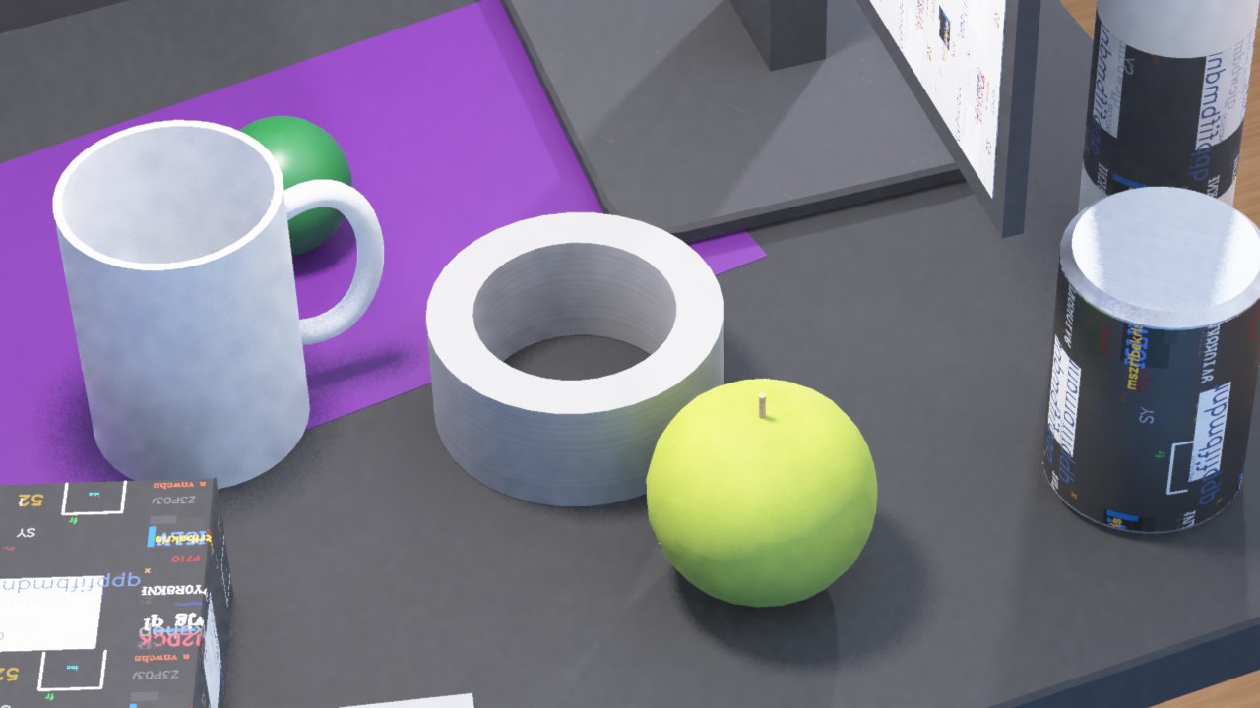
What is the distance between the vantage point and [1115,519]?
1243 millimetres

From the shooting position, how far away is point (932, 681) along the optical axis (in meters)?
1.20

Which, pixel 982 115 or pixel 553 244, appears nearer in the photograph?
pixel 982 115

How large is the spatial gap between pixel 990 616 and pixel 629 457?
0.14 metres

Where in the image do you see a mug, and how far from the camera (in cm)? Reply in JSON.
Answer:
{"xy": [205, 323], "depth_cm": 122.1}

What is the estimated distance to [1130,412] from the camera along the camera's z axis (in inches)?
47.45

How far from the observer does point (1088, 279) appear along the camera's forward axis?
1.19 meters

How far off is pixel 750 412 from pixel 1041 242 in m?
0.22

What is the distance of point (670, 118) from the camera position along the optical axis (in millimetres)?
1413

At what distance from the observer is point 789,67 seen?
56.54 inches

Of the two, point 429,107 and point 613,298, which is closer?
point 613,298

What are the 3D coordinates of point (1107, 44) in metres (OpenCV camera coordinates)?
(0.179, -0.116, 1.284)

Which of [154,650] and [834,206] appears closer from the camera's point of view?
[154,650]

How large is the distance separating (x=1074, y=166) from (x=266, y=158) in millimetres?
351

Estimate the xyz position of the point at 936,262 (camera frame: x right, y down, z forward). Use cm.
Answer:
(12.2, -3.7, 136.0)

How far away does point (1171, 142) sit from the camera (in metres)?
1.29

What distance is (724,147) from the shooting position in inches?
55.07

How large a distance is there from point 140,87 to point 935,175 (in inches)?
13.39
